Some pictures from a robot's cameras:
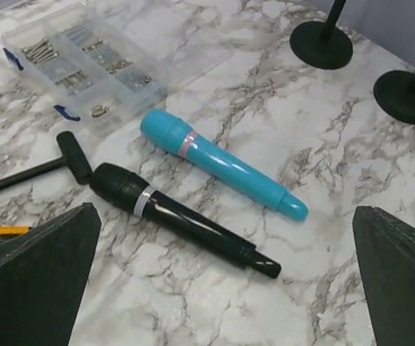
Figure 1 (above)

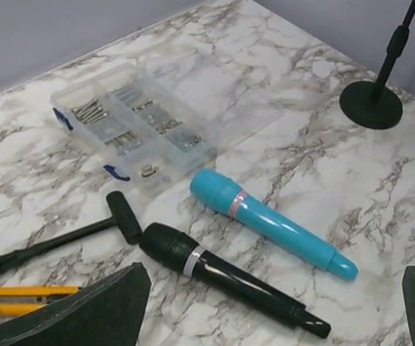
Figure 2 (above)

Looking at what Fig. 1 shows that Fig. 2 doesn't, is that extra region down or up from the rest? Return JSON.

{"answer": "down"}

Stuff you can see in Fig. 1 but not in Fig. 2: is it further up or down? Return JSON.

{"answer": "down"}

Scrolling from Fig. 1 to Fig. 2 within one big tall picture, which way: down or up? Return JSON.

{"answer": "up"}

